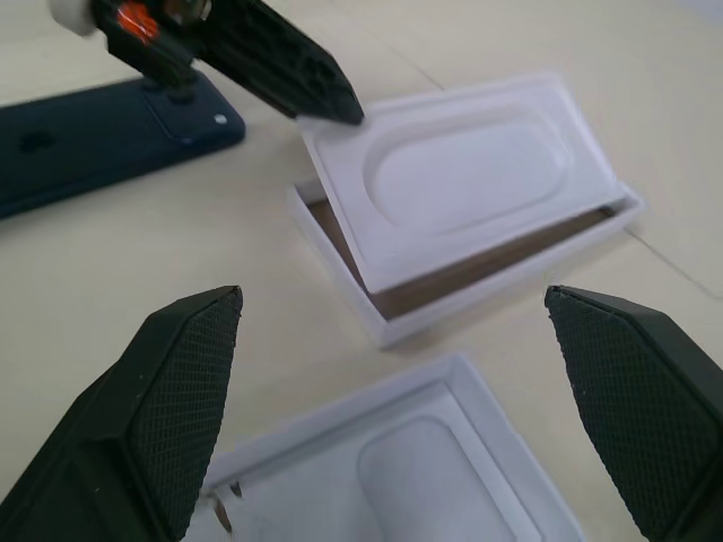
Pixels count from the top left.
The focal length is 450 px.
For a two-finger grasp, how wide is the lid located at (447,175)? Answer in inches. 3.1 in
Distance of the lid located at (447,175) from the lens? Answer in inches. 8.3 in
